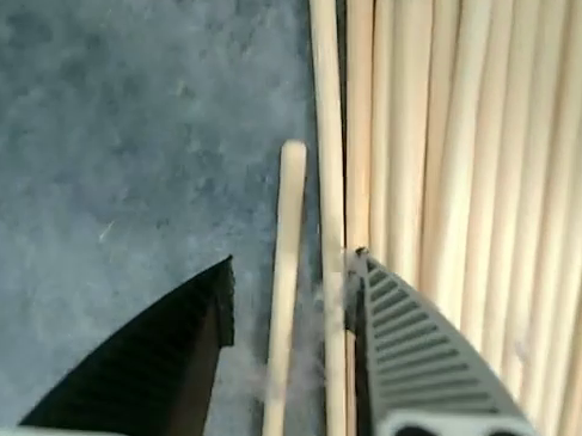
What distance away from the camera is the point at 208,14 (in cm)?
11.7

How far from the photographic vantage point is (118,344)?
0.10 meters

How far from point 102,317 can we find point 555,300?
118 mm

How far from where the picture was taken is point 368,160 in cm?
12.9

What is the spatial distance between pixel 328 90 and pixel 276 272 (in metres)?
0.05

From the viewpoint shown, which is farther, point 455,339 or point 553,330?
point 553,330

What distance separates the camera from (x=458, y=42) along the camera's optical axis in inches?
4.64

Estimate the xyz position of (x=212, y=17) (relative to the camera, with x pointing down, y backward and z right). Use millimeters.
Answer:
(-44, -117, -17)

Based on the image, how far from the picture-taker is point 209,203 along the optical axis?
0.438ft

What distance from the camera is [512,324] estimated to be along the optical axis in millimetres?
144

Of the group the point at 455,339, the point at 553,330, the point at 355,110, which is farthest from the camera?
the point at 553,330

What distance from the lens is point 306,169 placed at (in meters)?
0.13

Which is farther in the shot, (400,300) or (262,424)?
(262,424)

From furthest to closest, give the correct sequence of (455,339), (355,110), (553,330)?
(553,330) → (355,110) → (455,339)

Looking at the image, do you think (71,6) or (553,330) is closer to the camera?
(71,6)

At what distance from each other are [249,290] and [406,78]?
66 mm

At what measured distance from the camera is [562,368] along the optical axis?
0.486ft

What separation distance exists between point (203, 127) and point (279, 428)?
0.09 m

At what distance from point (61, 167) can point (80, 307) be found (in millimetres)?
39

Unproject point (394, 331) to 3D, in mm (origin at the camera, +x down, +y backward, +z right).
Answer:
(21, -103, 19)

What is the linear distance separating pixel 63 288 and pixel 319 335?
0.07 meters

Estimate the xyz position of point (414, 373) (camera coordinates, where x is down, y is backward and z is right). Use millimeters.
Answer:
(26, -93, 21)

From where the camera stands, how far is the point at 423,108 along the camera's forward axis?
123 mm
